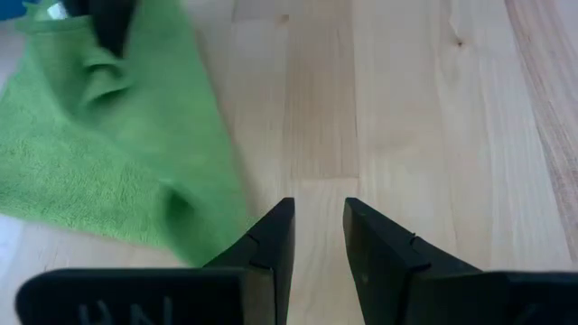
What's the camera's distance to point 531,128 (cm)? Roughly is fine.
16 cm.

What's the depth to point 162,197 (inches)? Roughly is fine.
7 in.

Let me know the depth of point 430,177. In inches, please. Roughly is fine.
6 in.

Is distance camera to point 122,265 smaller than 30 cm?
Yep.

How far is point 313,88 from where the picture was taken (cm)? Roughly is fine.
19 cm.

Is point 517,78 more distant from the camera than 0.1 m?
Yep.

